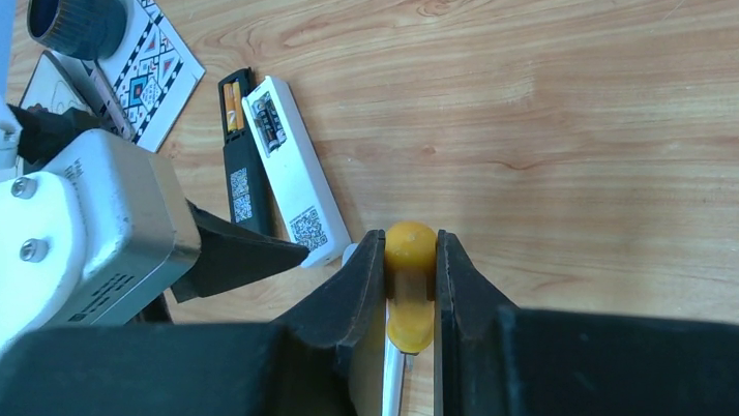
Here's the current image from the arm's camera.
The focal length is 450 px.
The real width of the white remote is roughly 4.0 cm.
